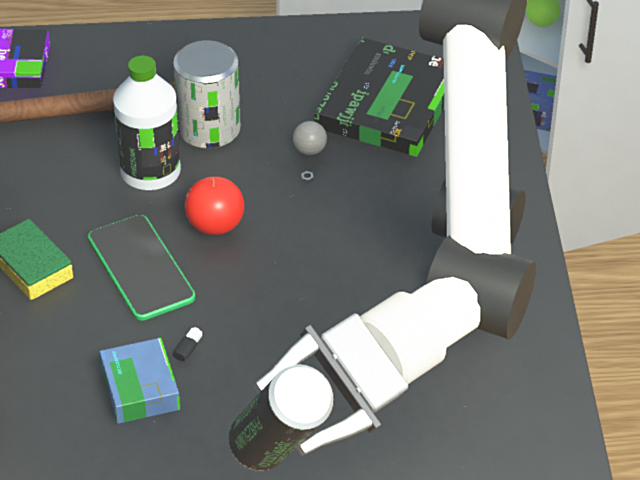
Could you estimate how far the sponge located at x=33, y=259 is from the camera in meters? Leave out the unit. 2.11
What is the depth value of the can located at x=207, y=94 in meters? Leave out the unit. 2.21
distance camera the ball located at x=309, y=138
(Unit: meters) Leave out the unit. 2.24
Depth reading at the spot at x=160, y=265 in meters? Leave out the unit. 2.13
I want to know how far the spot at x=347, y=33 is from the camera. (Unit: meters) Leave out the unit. 2.42
